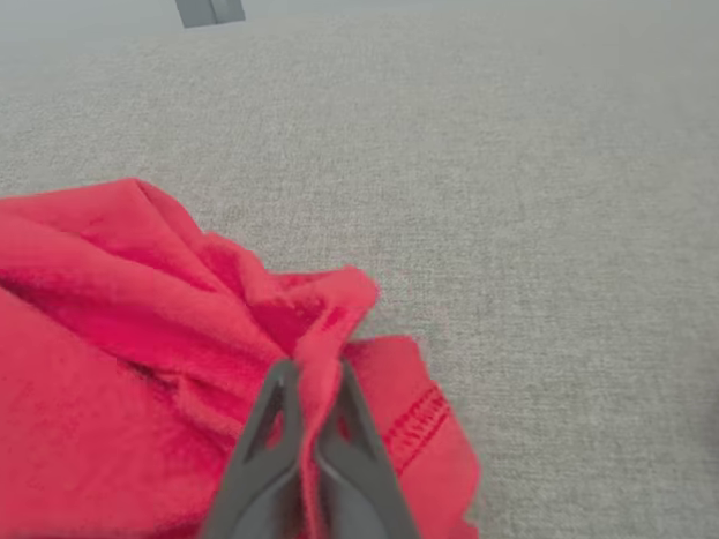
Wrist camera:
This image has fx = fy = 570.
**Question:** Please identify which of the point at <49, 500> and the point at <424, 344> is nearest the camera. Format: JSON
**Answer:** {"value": "point at <49, 500>"}

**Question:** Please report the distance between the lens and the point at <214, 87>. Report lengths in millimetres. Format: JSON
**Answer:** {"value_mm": 292}

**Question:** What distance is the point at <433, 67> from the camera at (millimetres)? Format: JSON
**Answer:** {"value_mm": 282}

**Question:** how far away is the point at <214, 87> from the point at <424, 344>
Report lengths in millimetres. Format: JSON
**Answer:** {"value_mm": 194}

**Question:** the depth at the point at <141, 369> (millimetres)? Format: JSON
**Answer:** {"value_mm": 127}

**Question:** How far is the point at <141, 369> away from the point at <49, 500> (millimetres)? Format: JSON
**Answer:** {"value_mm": 35}

